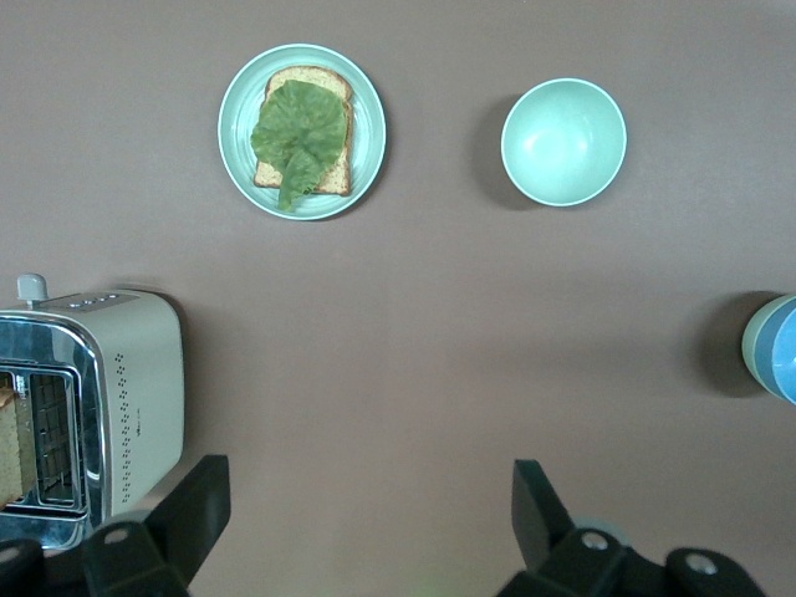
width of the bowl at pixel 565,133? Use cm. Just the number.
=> 13.5
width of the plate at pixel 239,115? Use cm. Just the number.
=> 19.8
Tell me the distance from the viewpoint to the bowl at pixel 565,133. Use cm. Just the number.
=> 56.0
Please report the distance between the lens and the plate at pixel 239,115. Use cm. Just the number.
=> 57.5
